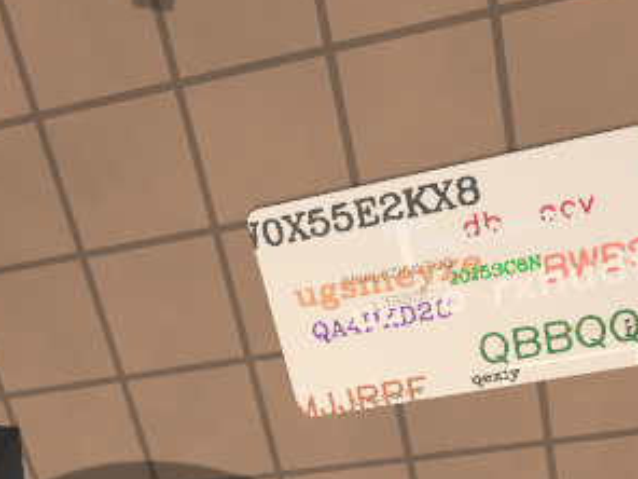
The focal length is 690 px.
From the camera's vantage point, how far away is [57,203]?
0.158 meters

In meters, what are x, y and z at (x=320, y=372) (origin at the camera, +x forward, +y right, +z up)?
(0.166, 0.000, -0.032)

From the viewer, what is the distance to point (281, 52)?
0.477 feet

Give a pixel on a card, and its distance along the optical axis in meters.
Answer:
(470, 275), 0.156 meters

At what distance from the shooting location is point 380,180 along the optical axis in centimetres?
15.2

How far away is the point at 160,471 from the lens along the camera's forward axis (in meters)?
0.179

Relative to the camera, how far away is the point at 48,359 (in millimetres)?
171

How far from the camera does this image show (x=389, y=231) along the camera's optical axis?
155mm

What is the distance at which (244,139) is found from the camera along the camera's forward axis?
0.151 metres

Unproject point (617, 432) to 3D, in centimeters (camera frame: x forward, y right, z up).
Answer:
(16.7, 7.0, -4.5)

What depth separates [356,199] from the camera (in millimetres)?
153
